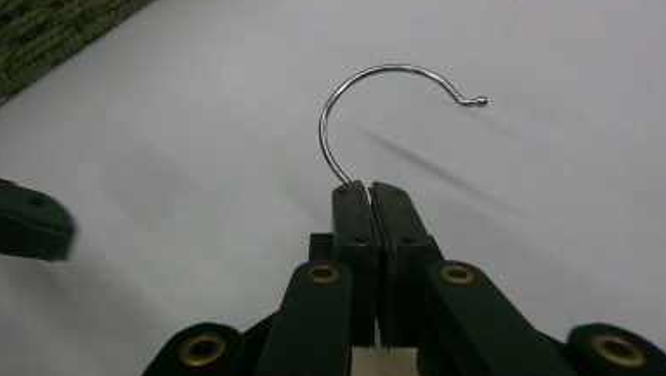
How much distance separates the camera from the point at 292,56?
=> approximately 19.0 cm
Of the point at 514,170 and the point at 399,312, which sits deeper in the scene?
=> the point at 514,170
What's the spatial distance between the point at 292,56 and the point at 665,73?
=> approximately 16.8 cm
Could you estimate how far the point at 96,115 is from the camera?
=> approximately 18.3 cm
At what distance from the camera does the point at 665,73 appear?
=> approximately 16.2 cm
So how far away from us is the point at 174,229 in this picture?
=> approximately 14.7 cm
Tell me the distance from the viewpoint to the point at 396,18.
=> approximately 19.8 cm
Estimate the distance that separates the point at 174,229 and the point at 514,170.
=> approximately 13.5 cm
